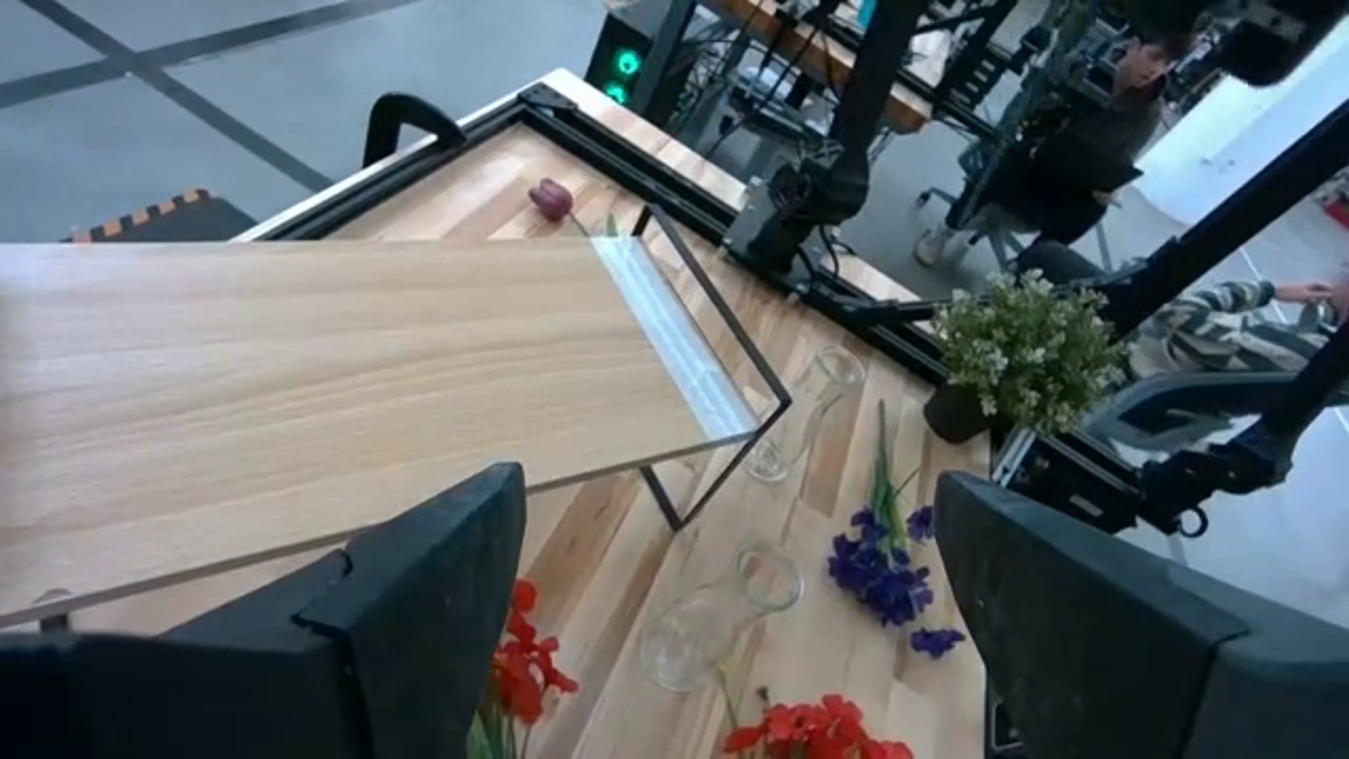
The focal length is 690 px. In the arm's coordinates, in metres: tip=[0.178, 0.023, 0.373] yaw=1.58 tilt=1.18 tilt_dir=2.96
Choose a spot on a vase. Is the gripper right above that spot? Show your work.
Vase: at (690, 635)
Where the gripper would land: below the image
Offset right in the image ≈ 0.155 m
Offset up in the image ≈ 0.158 m
Image right, in the arm's axes = (cos(yaw), sin(yaw)) = (cos(1.58), sin(1.58)) = (-0.009, 1.000)
Image up, in the arm's axes = (-sin(yaw), cos(yaw)) = (-1.000, -0.009)
Move = offset right * image right + offset up * image up = 0.155 * (-0.009, 1.000) + 0.158 * (-1.000, -0.009) = (-0.159, 0.154) m
New position = tip + move = (0.178, 0.023) + (-0.159, 0.154) = (0.019, 0.177) m
Distance to move = sqrt((-0.159)^2 + 0.154^2) = 0.221 m
Lined up (within 0.02 m)? 0.221 >= 0.02, so no
